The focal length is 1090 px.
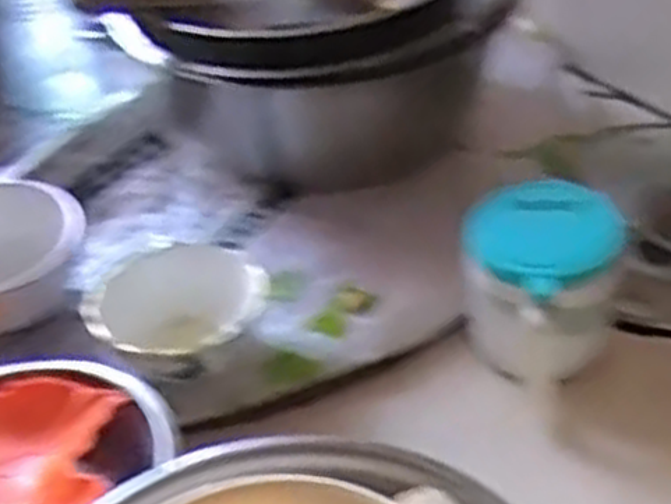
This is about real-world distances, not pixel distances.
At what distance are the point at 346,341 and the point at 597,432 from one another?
0.177 metres

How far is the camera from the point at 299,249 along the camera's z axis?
2.769ft

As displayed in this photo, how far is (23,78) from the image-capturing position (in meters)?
1.132

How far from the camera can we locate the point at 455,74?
2.736ft

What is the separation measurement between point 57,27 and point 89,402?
0.567m

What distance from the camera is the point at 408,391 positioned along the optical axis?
709 millimetres

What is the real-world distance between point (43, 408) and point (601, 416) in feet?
1.141

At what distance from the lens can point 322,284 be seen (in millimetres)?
784

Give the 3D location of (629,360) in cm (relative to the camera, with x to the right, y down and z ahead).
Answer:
(19.1, 7.1, 69.5)

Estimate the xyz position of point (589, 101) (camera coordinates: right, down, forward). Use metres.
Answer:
(0.235, -0.139, 1.008)

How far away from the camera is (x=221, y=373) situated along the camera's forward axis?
71.0 cm

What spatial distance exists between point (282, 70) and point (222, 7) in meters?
0.120

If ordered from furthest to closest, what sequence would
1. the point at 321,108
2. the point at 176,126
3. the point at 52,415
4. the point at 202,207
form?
1. the point at 176,126
2. the point at 202,207
3. the point at 321,108
4. the point at 52,415

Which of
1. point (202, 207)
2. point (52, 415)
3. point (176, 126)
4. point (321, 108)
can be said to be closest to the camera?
point (52, 415)

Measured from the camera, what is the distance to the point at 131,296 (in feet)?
2.421

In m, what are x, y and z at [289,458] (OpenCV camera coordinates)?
(-0.023, 0.103, 0.537)

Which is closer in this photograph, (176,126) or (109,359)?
(109,359)

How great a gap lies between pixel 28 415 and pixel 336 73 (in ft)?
1.044

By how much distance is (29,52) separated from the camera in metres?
1.126

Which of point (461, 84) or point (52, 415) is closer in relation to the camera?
point (52, 415)

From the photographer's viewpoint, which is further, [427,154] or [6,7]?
[6,7]

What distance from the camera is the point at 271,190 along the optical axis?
0.897 meters

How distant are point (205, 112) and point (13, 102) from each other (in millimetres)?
257
